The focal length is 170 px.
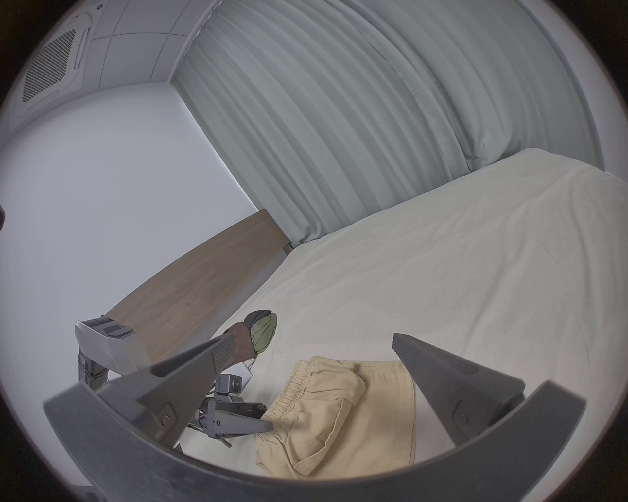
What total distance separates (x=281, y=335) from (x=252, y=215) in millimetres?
1133

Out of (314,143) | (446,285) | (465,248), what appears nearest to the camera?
(446,285)

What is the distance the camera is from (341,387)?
0.224 m

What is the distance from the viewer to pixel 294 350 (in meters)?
0.433

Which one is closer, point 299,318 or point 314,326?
point 314,326

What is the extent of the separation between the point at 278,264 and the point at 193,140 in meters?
1.441

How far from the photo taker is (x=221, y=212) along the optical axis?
4.128ft

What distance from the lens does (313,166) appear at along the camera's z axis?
114.8 cm

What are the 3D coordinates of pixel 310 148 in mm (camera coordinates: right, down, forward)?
(-17, -714, 1056)

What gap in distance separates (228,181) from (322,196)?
0.881 meters

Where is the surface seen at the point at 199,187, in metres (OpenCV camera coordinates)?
(-0.919, -0.519, 1.160)

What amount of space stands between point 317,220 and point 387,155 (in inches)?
28.60

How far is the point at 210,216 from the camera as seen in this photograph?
3.872 feet

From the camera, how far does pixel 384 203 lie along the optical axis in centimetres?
107.4

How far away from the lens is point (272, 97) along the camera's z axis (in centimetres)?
92.7

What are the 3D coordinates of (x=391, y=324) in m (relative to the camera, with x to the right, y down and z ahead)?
(0.169, 0.155, 0.330)

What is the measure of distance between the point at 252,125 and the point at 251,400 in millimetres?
1640

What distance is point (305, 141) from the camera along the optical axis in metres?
1.040

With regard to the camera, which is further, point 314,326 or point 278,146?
point 278,146

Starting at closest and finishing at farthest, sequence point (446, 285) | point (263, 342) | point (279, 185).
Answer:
point (446, 285) < point (263, 342) < point (279, 185)

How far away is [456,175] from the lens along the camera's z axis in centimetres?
76.3

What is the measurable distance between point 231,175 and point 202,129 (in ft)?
1.902

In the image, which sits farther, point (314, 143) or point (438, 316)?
point (314, 143)
